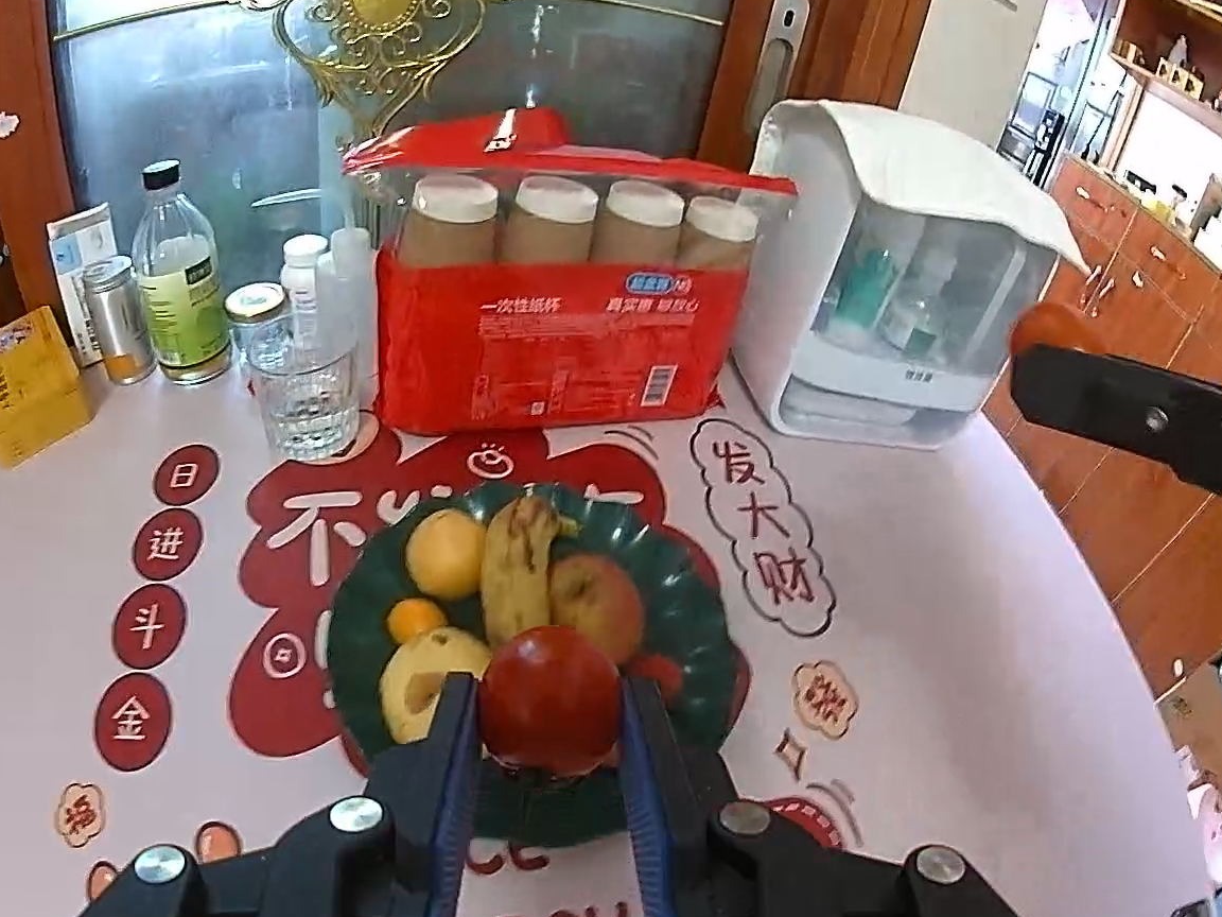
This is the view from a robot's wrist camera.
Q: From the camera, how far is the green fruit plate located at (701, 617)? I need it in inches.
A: 15.6 inches
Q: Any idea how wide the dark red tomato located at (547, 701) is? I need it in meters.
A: 0.025 meters
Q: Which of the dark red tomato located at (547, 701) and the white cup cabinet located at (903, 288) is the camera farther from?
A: The white cup cabinet
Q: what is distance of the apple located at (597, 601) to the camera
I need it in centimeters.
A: 34.3 centimeters
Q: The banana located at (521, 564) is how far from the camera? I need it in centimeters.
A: 33.6 centimeters
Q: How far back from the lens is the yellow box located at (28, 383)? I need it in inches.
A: 16.7 inches
